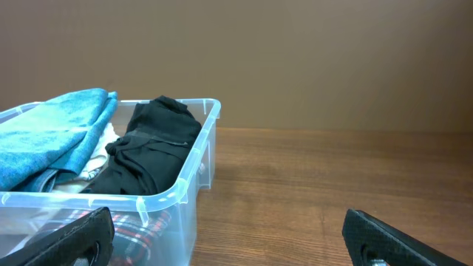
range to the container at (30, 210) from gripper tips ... 0.228 m
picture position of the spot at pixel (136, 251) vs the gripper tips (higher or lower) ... lower
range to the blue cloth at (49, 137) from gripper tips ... 0.356 m
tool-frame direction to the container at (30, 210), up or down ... down
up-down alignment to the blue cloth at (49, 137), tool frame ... down 0.075 m
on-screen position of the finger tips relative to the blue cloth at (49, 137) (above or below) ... below
